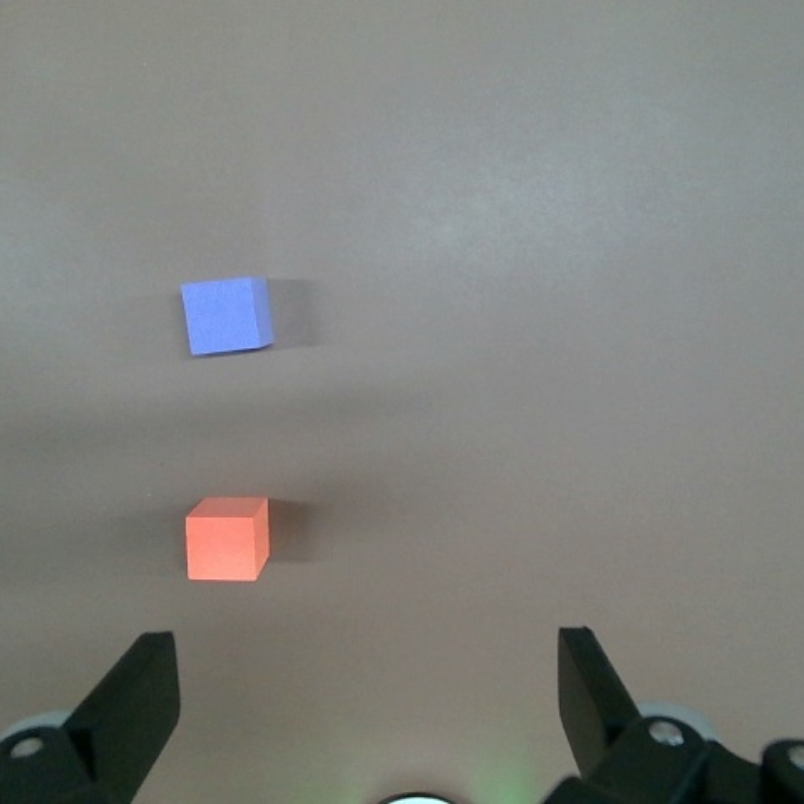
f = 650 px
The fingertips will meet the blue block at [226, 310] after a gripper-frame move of 140 mm to the left, 94 mm up and 395 mm forward.
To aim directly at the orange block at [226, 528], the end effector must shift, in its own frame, down.
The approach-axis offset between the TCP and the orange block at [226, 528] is 409 mm.
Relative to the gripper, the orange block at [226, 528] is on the left.
